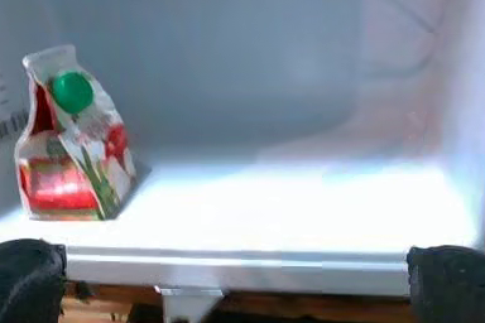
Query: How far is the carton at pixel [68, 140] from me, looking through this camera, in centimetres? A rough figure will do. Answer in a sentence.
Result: The carton at pixel [68, 140] has a depth from the camera of 35cm.
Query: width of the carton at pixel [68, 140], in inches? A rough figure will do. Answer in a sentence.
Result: The span of the carton at pixel [68, 140] from edge to edge is 3in.
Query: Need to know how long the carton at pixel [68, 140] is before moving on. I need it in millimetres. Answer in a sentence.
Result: The longest side of the carton at pixel [68, 140] is approximately 126mm.
